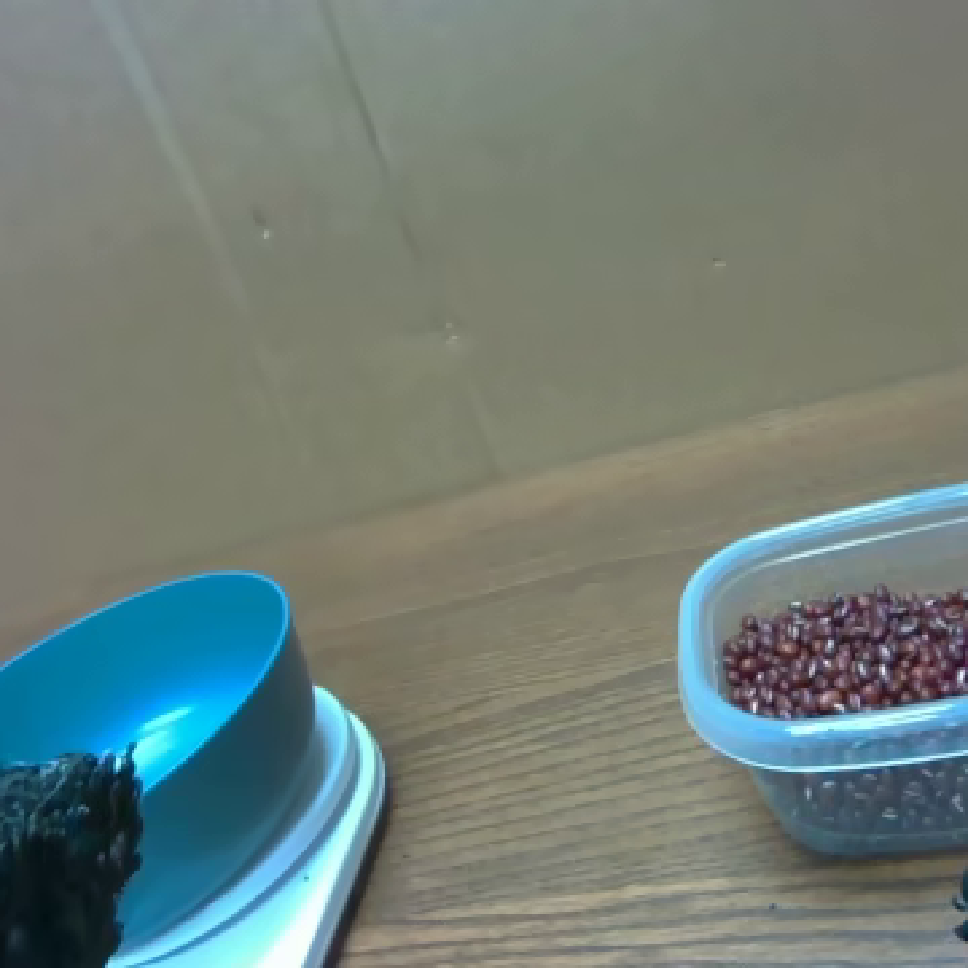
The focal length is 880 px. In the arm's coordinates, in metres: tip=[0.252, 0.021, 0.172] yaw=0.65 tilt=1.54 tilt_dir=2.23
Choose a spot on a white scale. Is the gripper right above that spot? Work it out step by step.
White scale: pixel (321, 824)
Spot straight below the gripper: below the picture
Error right in the picture ≈ -0.150 m
Error up in the picture ≈ 0.172 m
Picture right, in the arm's axes = (cos(yaw), sin(yaw)) = (cos(0.65), sin(0.65)) = (0.796, 0.605)
Picture up, in the arm's axes = (-sin(yaw), cos(yaw)) = (-0.605, 0.796)
Move = error right * picture right + error up * picture up = -0.150 * (0.796, 0.605) + 0.172 * (-0.605, 0.796) = (-0.223, 0.046) m
Target = tip + move = (0.252, 0.021) + (-0.223, 0.046) = (0.029, 0.067) m
Length of the move = sqrt((-0.223)^2 + 0.046^2) = 0.228 m
Lined up (within 0.02 m)? 0.228 >= 0.02, so no
